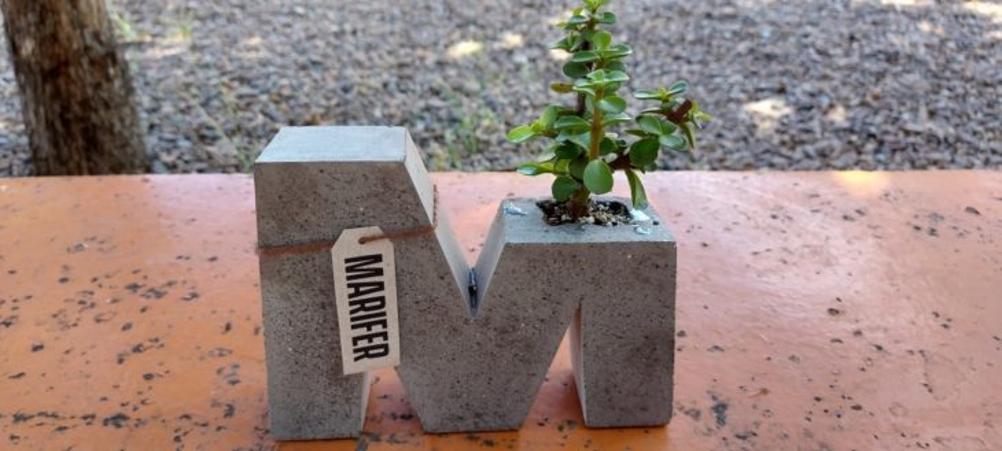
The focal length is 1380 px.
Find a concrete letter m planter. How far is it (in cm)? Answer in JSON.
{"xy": [439, 305], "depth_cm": 50.1}
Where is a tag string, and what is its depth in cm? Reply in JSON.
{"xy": [363, 240], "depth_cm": 48.5}
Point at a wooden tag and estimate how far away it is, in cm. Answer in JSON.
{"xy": [365, 300], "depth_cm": 49.3}
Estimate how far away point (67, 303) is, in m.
0.62
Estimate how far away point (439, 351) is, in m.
0.51
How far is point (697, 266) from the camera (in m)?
0.66
